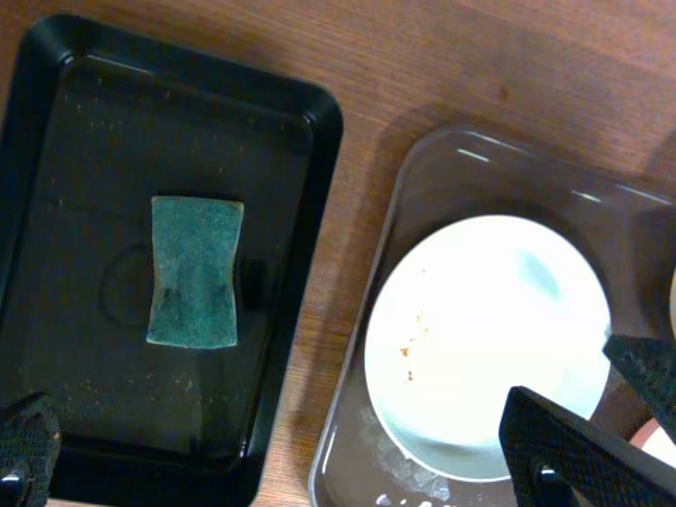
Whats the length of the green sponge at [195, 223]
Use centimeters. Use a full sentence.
The longest side of the green sponge at [195, 223] is approximately 9.0cm.

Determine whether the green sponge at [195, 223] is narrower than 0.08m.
yes

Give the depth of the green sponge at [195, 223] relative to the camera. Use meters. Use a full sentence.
The distance between the lens and the green sponge at [195, 223] is 0.277m.

